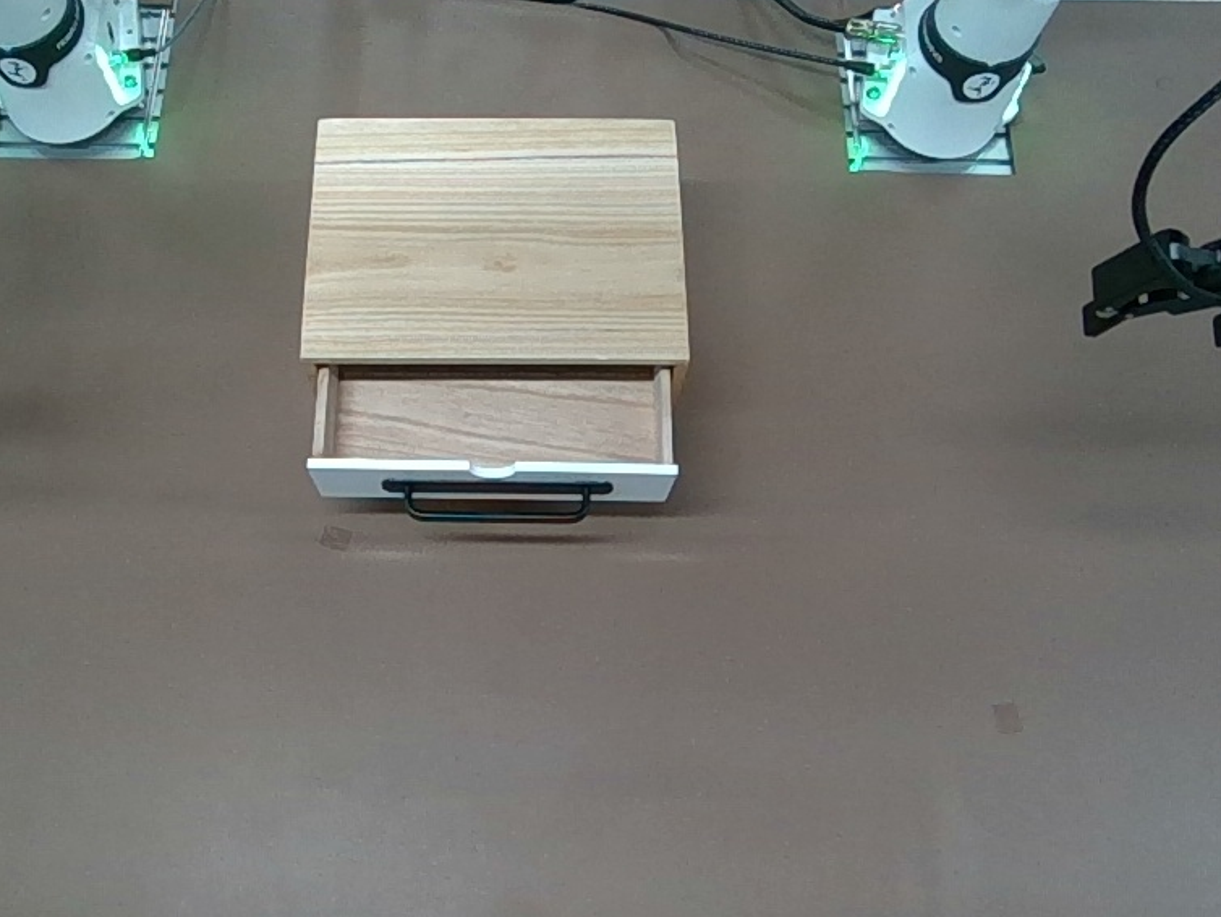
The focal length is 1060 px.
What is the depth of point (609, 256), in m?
0.971
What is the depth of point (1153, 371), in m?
1.168
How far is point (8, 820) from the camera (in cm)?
101.6
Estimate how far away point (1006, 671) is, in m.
1.065
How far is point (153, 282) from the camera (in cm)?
121.1
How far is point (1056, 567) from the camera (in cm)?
109.7
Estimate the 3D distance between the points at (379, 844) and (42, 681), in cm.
37.9
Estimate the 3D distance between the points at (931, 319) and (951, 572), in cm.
29.3
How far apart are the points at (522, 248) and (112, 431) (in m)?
0.499
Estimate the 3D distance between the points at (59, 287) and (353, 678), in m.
0.574
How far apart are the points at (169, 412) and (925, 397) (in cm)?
83.2
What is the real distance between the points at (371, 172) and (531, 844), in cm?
65.7
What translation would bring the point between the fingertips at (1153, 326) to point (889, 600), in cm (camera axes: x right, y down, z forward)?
-2.2, 21.0, 39.7
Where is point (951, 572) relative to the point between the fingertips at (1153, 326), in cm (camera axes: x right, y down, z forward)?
4.6, 18.2, 41.0
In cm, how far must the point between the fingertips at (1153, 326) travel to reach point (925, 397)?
47.6
